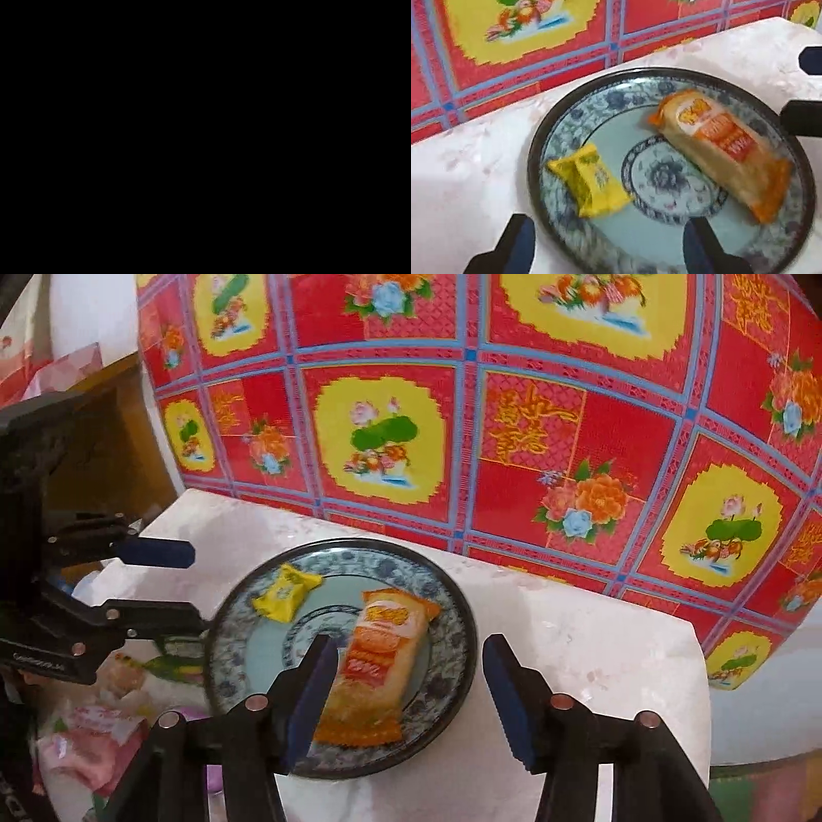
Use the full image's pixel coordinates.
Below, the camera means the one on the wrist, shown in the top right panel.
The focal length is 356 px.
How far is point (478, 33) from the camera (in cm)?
22.1
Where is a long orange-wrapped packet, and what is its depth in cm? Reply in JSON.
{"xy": [723, 160], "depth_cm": 19.8}
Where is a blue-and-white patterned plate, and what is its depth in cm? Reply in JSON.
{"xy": [564, 142], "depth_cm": 22.1}
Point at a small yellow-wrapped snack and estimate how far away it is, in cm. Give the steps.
Position in the image: (590, 180)
Edge pixels: (570, 154), (610, 214)
Apparent span = sqrt((610 - 570)^2 + (214 - 154)^2) = 72 px
Actual span: about 4.1 cm
Depth = focal length * actual span / apparent span = 356 * 4.1 / 72 = 20.3 cm
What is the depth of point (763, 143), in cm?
21.0
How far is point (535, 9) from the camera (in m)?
0.23
